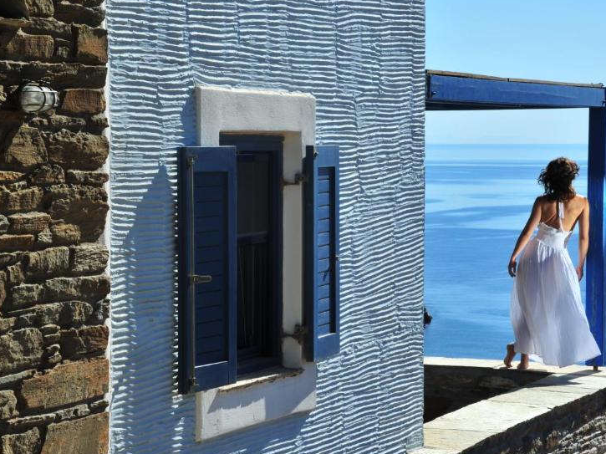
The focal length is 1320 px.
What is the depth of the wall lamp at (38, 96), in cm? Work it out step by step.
Endpoints: (18, 98), (59, 98)
Actual size ≈ 15.3 cm
Size in pixels = 59 − 18 = 41 px
Depth = focal length × actual size / size in pixels = 1320 × 15.3 / 41 = 492.6 cm
